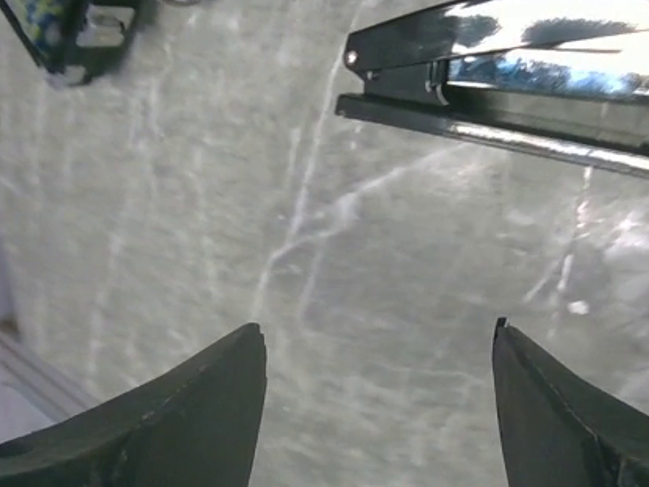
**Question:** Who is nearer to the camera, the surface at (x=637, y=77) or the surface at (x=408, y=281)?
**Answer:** The surface at (x=637, y=77).

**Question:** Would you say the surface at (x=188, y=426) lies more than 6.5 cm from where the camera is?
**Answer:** Yes.

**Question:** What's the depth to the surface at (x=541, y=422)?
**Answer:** 9.2 cm.

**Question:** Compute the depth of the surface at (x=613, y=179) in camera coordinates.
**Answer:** 21.3 cm.

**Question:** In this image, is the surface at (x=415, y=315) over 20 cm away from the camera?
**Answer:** Yes.

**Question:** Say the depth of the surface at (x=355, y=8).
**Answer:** 26.7 cm.

